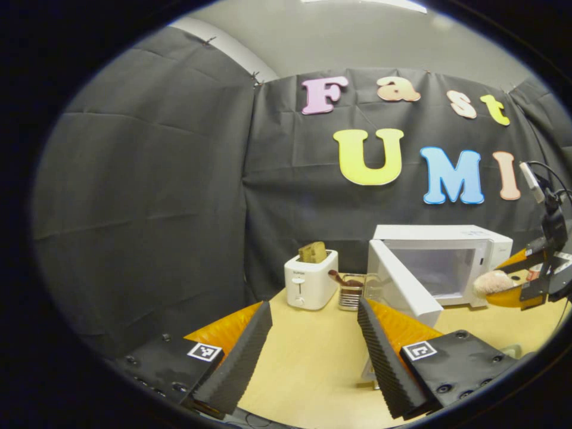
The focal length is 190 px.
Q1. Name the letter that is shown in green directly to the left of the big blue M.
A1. The letter directly to the left of the blue M is a U, but it is yellow rather than green.

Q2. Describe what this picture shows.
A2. A fisheye view shows a gripper's two fingers over a light tabletop with a white toaster and an open microwave, in front of a dark backdrop decorated with colorful letters, while another gripper reaches in from the right.

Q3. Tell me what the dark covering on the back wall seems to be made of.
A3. It seems to be made of fabric, as it hangs with visible folds and wrinkles.

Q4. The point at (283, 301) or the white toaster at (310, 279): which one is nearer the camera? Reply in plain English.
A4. Of the point at (283, 301) and the white toaster at (310, 279), the camera is closer to the white toaster at (310, 279).

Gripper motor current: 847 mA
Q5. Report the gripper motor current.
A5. The gripper motor current is 847 mA.

